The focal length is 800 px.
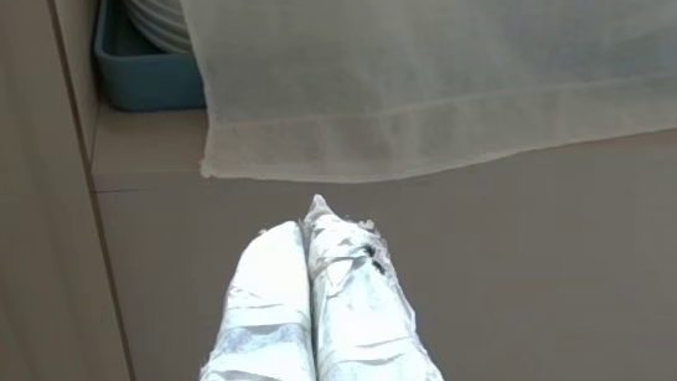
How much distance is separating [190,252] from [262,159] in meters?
0.091

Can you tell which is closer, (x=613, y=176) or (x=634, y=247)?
(x=613, y=176)

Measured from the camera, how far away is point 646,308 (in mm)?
637

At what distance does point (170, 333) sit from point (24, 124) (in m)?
0.217

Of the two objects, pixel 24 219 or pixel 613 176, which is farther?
pixel 613 176

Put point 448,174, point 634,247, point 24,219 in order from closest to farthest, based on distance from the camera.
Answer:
point 24,219, point 448,174, point 634,247

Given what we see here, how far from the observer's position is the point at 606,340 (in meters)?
0.658

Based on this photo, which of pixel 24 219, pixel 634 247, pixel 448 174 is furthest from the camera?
pixel 634 247

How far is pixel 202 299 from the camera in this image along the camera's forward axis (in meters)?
0.571

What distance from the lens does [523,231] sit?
0.565 meters

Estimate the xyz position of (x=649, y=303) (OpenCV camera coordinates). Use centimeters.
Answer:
(23.4, 8.8, 63.2)

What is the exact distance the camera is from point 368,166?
499mm

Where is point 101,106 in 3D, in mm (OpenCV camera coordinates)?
(-161, -57, 536)

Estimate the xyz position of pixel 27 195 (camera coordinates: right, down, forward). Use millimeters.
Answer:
(-190, 3, 473)

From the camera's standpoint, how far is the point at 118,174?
0.490 m

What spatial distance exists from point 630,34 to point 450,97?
12.3cm

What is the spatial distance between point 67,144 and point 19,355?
0.679ft

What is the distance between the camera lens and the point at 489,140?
1.675 feet

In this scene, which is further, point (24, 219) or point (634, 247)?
point (634, 247)

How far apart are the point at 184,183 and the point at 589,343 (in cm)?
36.1

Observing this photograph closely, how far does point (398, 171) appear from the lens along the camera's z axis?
1.642 ft

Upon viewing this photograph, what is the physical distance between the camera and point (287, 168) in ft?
1.621

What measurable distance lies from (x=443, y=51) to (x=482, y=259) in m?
0.157
